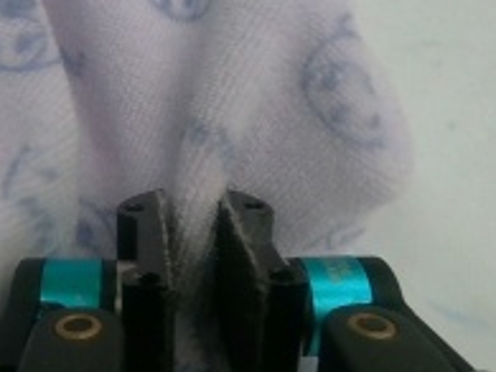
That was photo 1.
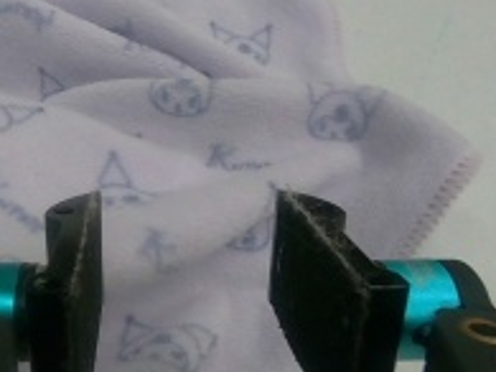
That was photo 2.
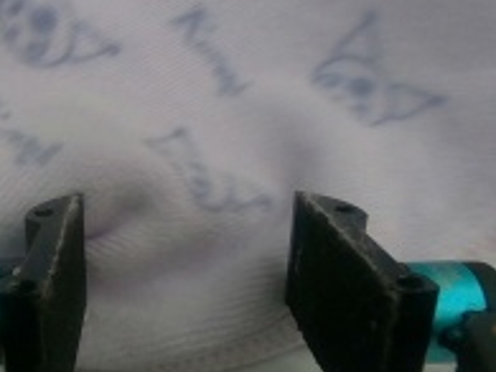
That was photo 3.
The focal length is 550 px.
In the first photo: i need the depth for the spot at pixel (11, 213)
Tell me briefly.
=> Its depth is about 3.9 inches.
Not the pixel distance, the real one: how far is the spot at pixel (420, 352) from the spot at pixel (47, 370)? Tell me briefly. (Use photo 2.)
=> roughly 2.0 inches
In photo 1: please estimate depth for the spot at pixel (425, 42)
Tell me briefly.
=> I'd say 6.7 inches.
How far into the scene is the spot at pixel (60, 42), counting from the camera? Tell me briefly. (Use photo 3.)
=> Approximately 4.7 inches.
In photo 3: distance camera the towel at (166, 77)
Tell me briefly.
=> I'd estimate 4.8 inches.
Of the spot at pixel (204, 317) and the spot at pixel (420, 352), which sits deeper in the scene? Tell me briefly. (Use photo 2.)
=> I think the spot at pixel (204, 317).
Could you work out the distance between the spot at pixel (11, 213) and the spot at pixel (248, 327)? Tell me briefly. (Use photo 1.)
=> About 2.0 inches apart.
